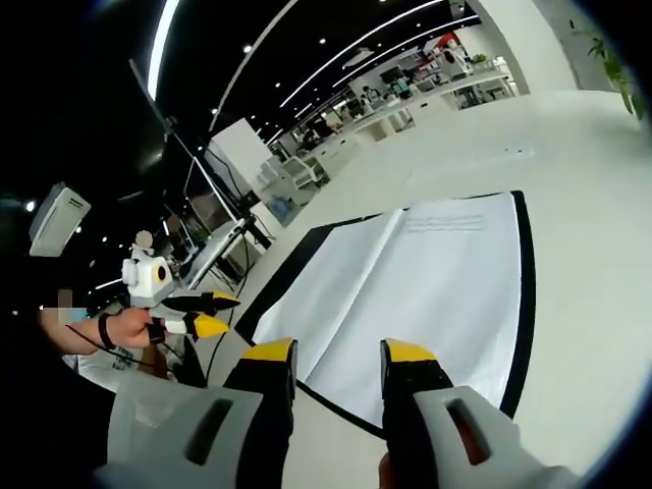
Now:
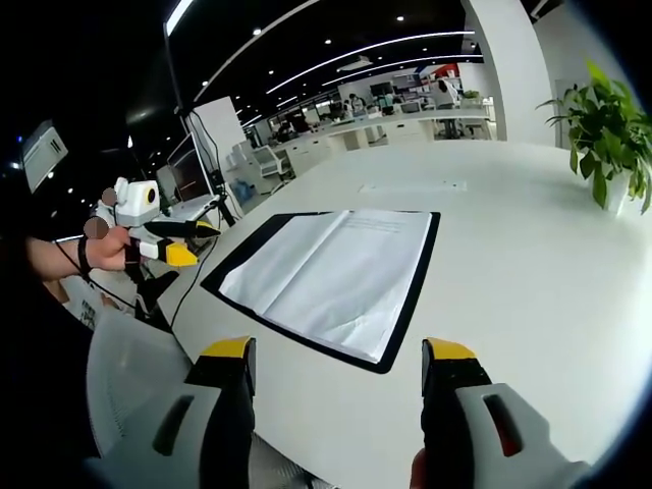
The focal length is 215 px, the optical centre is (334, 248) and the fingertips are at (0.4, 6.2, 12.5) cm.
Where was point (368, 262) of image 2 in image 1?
[453, 279]
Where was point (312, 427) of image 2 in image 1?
out of view
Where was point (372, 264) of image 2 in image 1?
[460, 281]
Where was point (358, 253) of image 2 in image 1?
[433, 267]
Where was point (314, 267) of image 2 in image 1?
[374, 295]
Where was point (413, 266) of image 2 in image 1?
[516, 273]
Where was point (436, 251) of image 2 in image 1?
[537, 245]
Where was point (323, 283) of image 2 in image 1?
[393, 319]
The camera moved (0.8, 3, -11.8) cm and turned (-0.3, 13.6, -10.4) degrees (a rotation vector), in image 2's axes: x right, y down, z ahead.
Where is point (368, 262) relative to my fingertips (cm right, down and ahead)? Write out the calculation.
In image 1: (453, 279)
Lens distortion: too large to triangulate
Depth ≈ 32.8 cm
Right of the camera = (x - centre x) · depth / focal length = (368 - 334) · 32.8 / 215 = 5.2 cm
Down from the camera = (y - centre y) · depth / focal length = (262 - 248) · 32.8 / 215 = 2.1 cm
Offset = (right, down, depth) - fingertips = (5.2, 2.1, 32.8) - (0.4, 6.2, 12.5) = (4.8, -4.1, 20.3) cm
Between the fingers? no
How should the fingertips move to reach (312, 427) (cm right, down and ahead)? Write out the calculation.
In image 1: out of view, so can't triangulate
Depth ≈ 16.0 cm
Right of the camera ≈ -2.2 cm
Down from the camera ≈ 17.9 cm
Offset = (right, down, depth) - fingertips = (-2.2, 17.9, 16.0) - (0.4, 6.2, 12.5) = (-2.6, 11.7, 3.5) cm
Between the fingers? no
